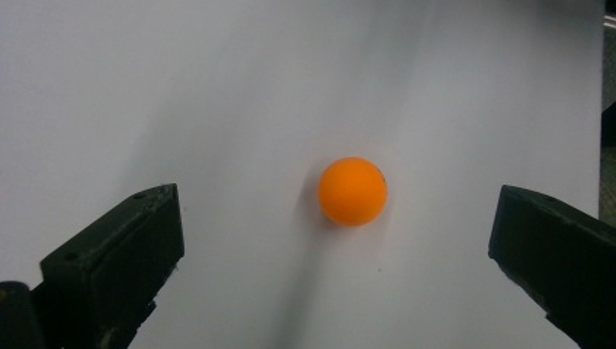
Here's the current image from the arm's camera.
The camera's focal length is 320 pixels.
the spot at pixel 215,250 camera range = 19.6 cm
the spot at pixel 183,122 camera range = 22.2 cm
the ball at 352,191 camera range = 17.1 cm
